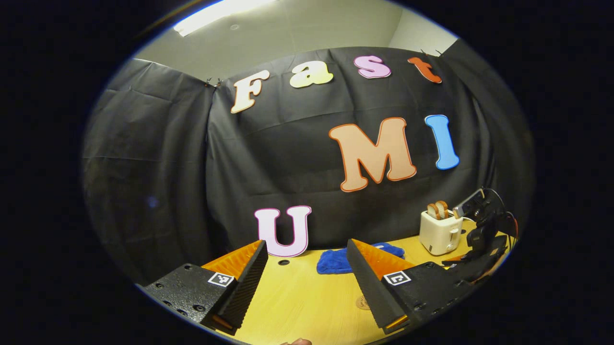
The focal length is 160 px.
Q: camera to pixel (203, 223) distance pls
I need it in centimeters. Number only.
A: 66.9
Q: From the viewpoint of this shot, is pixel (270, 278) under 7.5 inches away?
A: no
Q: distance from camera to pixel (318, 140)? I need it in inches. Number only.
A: 27.1
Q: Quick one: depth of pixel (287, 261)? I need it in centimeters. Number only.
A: 60.1
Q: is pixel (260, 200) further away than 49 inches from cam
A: no
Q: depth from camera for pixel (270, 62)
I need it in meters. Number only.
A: 0.926
